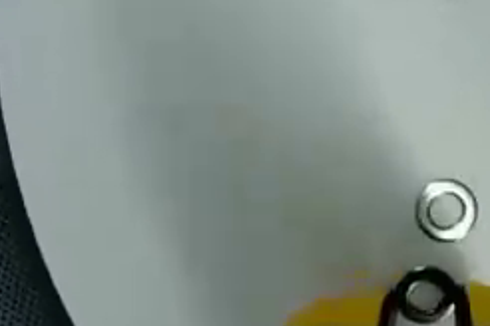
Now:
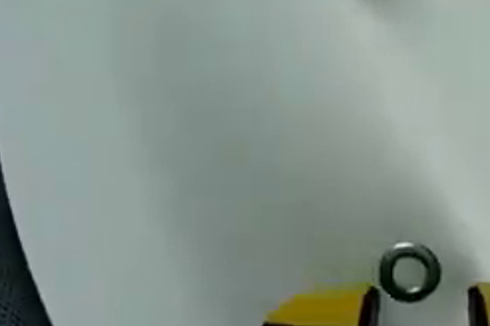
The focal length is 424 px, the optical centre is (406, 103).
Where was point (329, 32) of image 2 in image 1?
out of view
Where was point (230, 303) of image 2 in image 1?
[254, 241]
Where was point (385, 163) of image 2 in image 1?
[426, 98]
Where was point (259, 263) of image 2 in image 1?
[290, 198]
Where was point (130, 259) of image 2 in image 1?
[144, 196]
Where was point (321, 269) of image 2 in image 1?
[356, 204]
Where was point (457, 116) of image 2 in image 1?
out of view
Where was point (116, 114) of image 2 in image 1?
[137, 42]
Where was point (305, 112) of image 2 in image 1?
[345, 42]
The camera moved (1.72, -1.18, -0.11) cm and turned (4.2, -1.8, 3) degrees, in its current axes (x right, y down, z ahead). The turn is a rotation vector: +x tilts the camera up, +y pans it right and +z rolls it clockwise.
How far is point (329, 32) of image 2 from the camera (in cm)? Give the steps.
In image 1: out of view, so can't triangulate
Depth by eye ≈ 14.6 cm
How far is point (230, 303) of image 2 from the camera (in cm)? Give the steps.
In image 1: (254, 241)
Lens distortion: too large to triangulate
Depth by eye ≈ 11.9 cm
